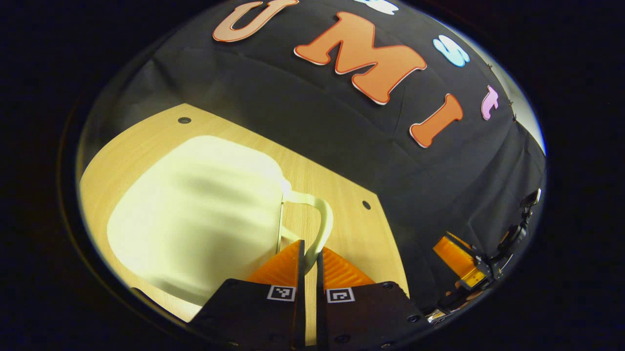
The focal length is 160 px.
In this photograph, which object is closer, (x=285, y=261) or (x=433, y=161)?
(x=285, y=261)

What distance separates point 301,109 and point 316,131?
11.5 centimetres

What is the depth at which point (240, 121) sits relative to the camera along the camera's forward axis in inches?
21.25

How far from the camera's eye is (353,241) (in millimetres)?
508

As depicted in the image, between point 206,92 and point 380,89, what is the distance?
647mm

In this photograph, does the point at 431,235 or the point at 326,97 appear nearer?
the point at 326,97

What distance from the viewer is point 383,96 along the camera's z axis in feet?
1.412

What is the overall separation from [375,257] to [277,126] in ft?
2.251

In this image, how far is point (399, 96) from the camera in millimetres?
418

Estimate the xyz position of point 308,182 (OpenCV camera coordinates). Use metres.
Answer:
(-0.016, 0.016, 0.606)

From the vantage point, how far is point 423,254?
702 millimetres

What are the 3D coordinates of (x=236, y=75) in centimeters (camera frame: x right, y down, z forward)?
(-26.4, -41.0, 37.9)

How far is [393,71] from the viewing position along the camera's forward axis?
34.2cm

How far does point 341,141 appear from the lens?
0.596 m

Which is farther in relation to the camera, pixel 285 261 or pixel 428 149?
pixel 428 149

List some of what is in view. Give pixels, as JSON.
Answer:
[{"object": "suitcase", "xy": [196, 215]}, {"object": "desk", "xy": [342, 195]}]

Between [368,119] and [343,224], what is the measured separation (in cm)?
45.3

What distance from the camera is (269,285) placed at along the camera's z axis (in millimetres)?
63
